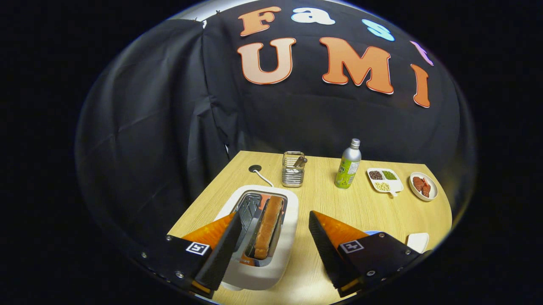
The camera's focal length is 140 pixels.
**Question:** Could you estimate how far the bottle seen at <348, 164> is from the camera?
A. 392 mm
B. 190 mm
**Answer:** A

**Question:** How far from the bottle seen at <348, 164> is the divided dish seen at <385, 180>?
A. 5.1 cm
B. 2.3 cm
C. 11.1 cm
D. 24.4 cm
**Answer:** D

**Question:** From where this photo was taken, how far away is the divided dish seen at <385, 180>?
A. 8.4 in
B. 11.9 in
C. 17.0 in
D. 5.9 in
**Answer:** C

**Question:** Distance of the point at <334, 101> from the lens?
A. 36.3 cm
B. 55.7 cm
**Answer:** B

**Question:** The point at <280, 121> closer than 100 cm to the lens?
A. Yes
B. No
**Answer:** A

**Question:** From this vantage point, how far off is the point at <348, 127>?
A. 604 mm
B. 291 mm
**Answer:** A

